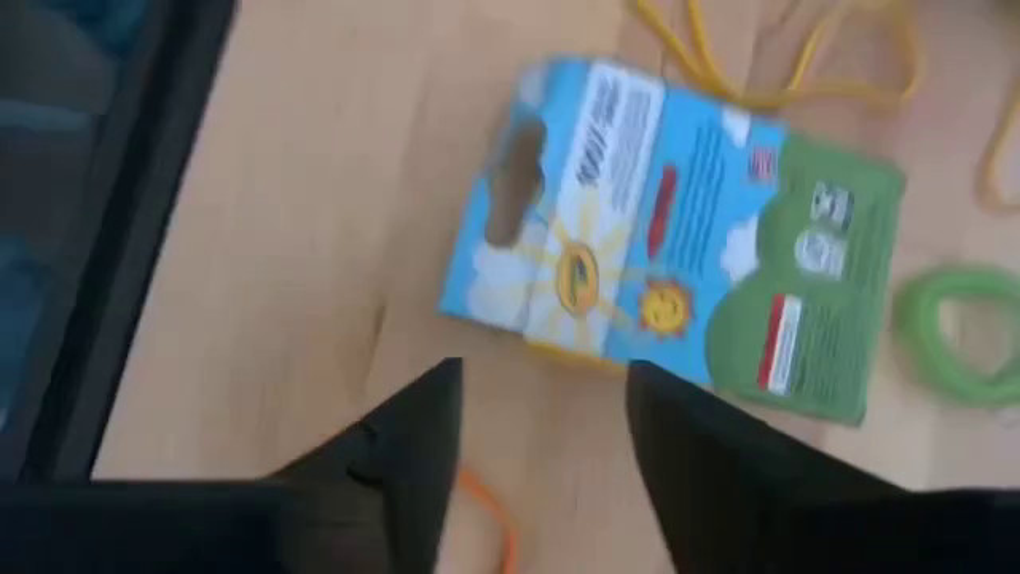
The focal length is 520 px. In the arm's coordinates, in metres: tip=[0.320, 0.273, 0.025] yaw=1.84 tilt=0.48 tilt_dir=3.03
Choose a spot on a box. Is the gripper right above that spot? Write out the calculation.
Box: at (692, 260)
Where the gripper would land: (519, 366)
Error right in the image: about 0.038 m
Error up in the image: about 0.028 m
Image right, in the arm's axes = (cos(yaw), sin(yaw)) = (cos(1.84), sin(1.84)) = (-0.266, 0.964)
Image up, in the arm's axes = (-sin(yaw), cos(yaw)) = (-0.964, -0.266)
Move = error right * image right + error up * image up = 0.038 * (-0.266, 0.964) + 0.028 * (-0.964, -0.266) = (-0.037, 0.029) m
Target = tip + move = (0.320, 0.273) + (-0.037, 0.029) = (0.283, 0.302) m
Distance to move = sqrt((-0.037)^2 + 0.029^2) = 0.047 m
Lined up (within 0.02 m)? 0.047 >= 0.02, so no
